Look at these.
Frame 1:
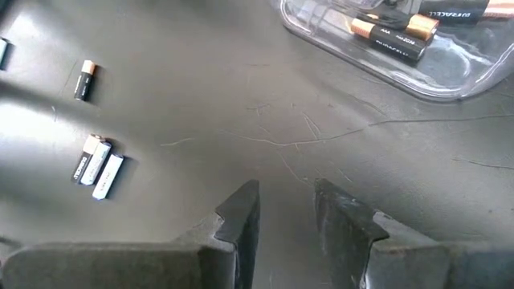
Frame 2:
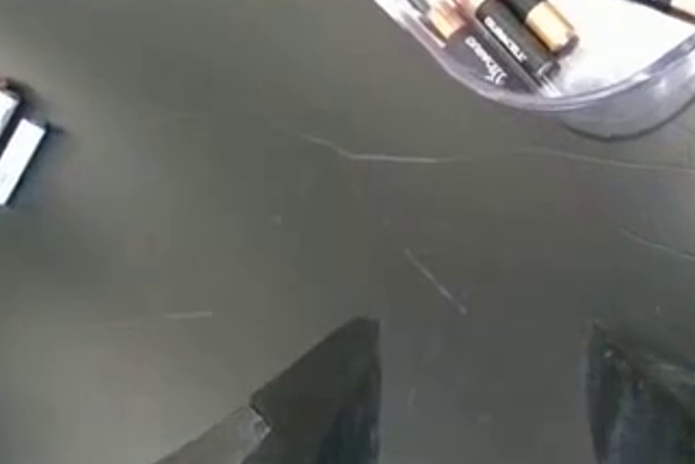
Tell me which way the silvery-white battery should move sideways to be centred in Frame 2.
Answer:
right
